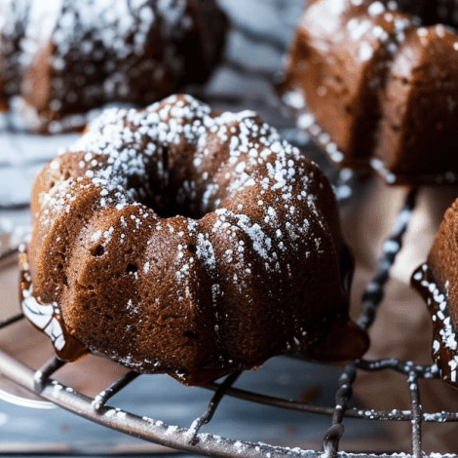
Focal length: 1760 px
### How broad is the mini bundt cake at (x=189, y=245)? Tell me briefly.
roughly 9.2 centimeters

